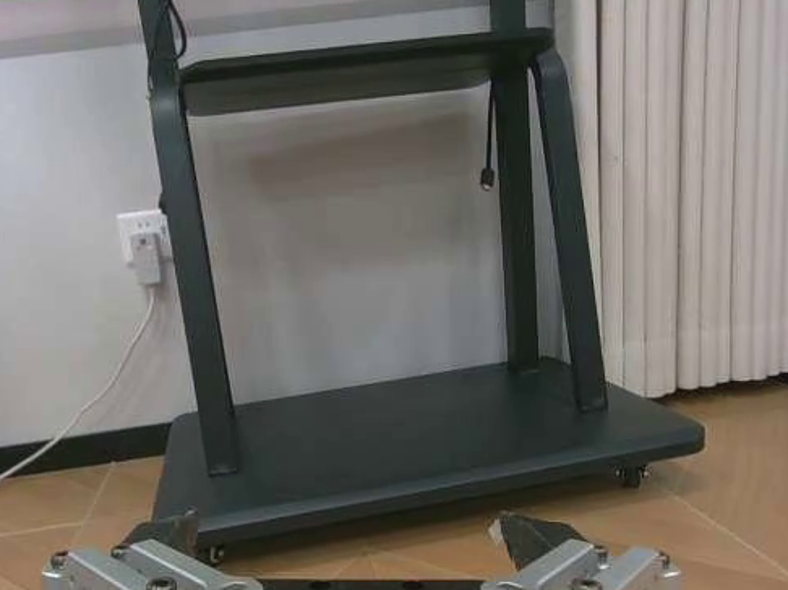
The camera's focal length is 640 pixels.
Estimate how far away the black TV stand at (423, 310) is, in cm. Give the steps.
Real span ~ 55.9 cm
Edges: (414, 41), (430, 504)
Span in pixels = sqrt((430 - 414)**2 + (504 - 41)**2) = 463 px
Depth = focal length * real span / span in pixels = 640 * 55.9 / 463 = 77.3 cm
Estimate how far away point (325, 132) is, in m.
1.065
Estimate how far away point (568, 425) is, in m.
0.858
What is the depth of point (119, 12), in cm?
98.9
